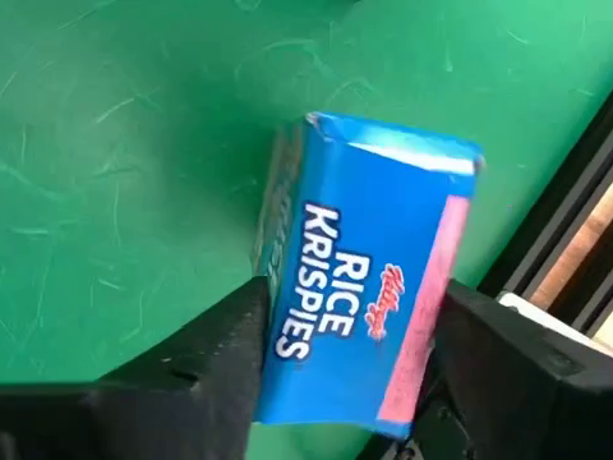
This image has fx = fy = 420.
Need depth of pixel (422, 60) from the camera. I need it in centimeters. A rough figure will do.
~20 centimeters.

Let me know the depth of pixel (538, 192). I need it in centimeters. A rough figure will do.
~23 centimeters.

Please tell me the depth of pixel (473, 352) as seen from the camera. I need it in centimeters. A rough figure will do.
~8 centimeters.

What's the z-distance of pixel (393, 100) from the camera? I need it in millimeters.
~207 millimeters.

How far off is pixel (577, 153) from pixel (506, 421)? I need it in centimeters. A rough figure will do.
~20 centimeters.

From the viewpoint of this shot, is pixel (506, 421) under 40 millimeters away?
No.

